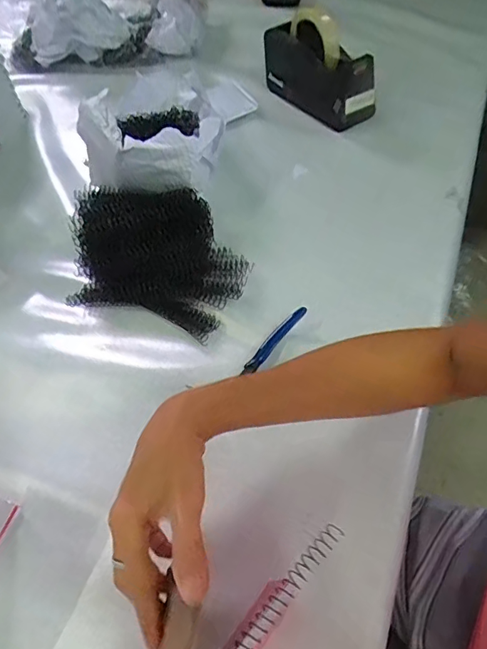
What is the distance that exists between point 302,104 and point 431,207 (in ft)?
1.056

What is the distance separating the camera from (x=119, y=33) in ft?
3.236

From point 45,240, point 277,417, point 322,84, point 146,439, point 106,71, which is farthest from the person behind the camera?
point 106,71

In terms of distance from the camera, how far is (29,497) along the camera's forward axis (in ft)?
1.415

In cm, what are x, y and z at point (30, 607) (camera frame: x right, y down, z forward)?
(-16.8, 22.4, 36.5)

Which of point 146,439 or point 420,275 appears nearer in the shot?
point 146,439

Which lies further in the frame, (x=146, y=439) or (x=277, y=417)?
(x=277, y=417)

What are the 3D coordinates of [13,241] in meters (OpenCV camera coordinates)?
(-0.321, -0.115, 0.684)

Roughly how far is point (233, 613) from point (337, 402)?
186 millimetres

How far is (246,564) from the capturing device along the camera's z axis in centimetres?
38.0

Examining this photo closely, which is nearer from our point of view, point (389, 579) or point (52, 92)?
point (389, 579)

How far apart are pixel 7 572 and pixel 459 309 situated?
1.348 m

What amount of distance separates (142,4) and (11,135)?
391mm

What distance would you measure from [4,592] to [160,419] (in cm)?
21.1

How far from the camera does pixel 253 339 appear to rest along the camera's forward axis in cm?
50.7

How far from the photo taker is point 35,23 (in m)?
0.969

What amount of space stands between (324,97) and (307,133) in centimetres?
6.8

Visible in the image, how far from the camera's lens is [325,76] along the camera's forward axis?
0.778 metres

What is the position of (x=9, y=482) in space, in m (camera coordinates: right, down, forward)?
(-0.221, 0.150, 0.445)

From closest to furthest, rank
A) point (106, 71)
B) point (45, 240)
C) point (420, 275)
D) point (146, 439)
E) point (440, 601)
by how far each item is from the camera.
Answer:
point (146, 439), point (440, 601), point (420, 275), point (45, 240), point (106, 71)

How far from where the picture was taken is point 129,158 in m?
0.611

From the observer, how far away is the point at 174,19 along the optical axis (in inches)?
37.17

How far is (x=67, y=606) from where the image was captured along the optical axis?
0.362 metres
